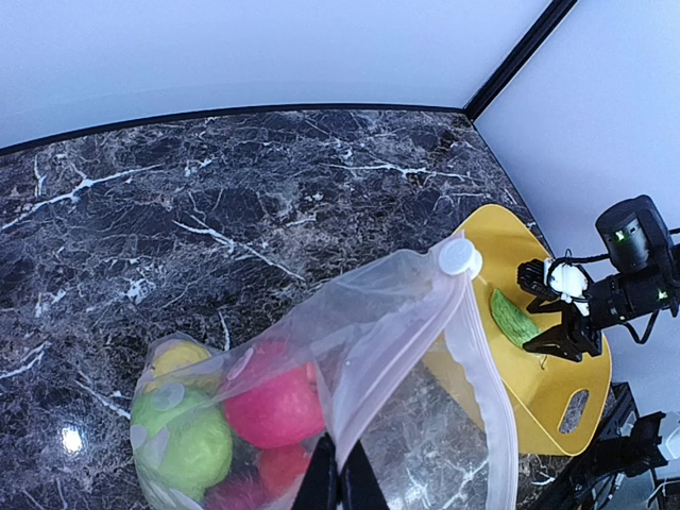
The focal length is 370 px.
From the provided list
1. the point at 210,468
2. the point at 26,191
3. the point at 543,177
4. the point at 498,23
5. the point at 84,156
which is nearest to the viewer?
the point at 210,468

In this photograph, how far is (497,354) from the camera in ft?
1.551

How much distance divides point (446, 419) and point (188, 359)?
11.91 inches

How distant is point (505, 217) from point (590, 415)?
292 millimetres

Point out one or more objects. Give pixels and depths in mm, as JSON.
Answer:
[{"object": "pinkish zipper", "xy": [482, 373], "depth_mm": 131}, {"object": "white slider", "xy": [460, 256], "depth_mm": 133}]

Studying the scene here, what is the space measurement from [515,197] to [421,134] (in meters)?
0.236

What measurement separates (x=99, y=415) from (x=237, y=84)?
1.554 ft

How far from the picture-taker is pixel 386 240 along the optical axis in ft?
1.633

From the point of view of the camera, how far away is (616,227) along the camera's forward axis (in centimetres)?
28.2

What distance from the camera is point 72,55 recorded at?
32.2 cm

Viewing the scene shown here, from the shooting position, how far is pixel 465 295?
127 mm

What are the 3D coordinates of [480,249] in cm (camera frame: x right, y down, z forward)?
(21.4, -1.1, 49.2)

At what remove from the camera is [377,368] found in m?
0.100

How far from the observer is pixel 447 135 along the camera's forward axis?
67.7cm

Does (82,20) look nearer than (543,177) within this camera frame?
Yes

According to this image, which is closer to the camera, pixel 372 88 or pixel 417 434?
pixel 417 434

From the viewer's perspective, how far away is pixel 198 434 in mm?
209

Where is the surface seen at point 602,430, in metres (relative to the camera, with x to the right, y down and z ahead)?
(0.495, 0.317, 0.481)
